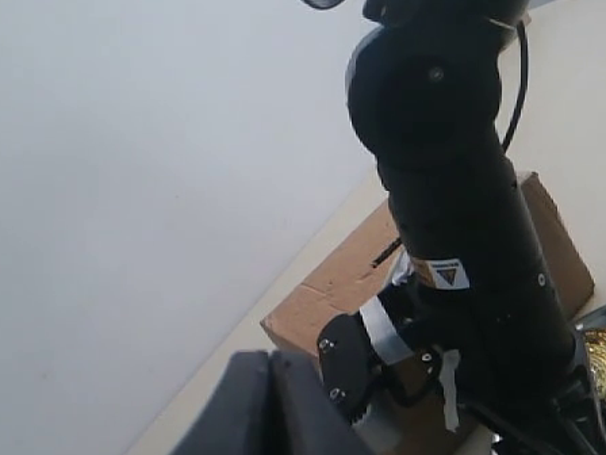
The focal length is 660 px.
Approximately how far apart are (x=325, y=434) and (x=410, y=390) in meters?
0.286

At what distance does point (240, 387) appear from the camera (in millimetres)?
99

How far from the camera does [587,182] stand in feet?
2.023

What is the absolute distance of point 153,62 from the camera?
757 mm

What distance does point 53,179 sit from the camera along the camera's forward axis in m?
0.688

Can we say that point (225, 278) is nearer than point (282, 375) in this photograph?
No

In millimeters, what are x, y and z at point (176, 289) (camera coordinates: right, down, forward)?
(-148, 72, 772)

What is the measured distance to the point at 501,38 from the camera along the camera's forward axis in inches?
9.90

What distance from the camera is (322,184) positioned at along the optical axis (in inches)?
35.70

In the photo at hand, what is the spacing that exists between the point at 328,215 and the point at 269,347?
24.7 centimetres

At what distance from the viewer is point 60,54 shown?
692 millimetres

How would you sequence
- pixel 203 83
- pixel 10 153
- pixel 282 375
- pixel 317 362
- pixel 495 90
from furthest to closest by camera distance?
pixel 203 83, pixel 10 153, pixel 317 362, pixel 495 90, pixel 282 375

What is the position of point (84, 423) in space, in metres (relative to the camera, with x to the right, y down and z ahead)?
(-0.233, 0.208, 0.705)

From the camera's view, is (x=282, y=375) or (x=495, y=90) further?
(x=495, y=90)

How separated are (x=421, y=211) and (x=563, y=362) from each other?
0.096 meters

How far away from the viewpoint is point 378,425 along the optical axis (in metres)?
0.362

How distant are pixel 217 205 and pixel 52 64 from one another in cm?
24.4

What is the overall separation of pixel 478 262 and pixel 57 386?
0.542 meters

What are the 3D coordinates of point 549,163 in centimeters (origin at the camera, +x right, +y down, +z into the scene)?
(24.5, -6.4, 68.1)

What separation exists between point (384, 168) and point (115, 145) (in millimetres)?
513

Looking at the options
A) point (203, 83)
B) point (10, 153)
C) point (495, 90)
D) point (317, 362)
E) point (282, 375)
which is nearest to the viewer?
point (282, 375)

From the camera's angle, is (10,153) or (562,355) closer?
(562,355)

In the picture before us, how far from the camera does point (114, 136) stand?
2.389ft
